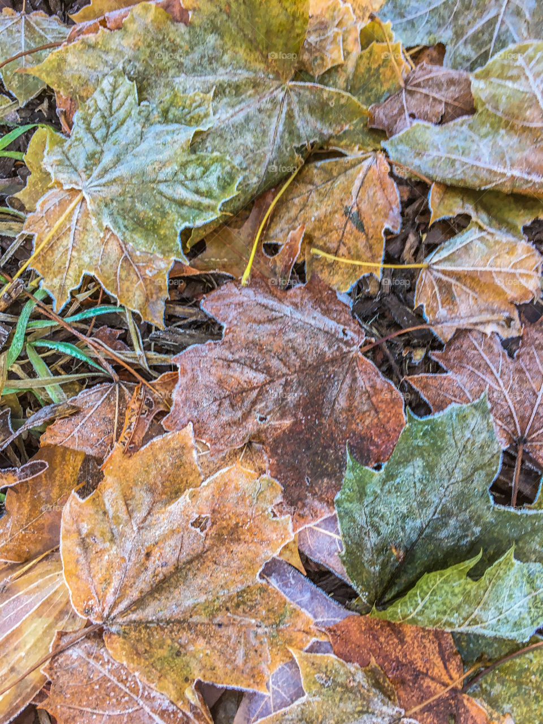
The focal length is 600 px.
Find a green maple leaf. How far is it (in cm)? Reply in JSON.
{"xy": [142, 167], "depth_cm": 24.3}
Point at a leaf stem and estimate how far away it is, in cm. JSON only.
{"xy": [261, 227], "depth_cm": 26.4}
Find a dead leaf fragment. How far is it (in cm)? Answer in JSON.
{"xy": [168, 577], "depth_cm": 22.9}
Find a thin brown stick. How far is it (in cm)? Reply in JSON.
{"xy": [517, 474], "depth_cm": 25.7}
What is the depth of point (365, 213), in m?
0.258
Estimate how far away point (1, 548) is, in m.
0.255
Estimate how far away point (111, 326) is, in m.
0.283
